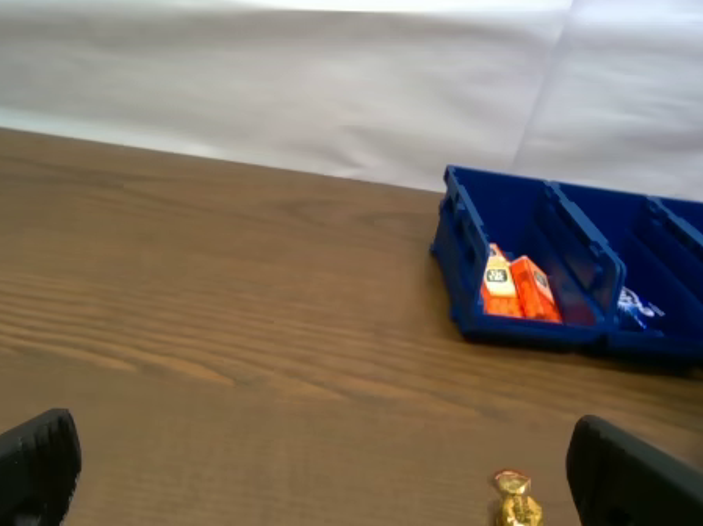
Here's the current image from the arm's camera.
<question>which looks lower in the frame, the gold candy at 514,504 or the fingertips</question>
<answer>the gold candy at 514,504</answer>
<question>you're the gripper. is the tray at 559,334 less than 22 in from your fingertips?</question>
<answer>yes</answer>
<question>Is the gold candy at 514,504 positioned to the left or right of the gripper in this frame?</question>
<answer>right</answer>
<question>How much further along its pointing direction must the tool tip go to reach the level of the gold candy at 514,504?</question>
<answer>0.109 m</answer>
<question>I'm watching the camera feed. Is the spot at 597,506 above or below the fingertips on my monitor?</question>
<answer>below</answer>
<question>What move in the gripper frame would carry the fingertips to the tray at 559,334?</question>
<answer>right: 0.162 m; down: 0.137 m; forward: 0.241 m</answer>
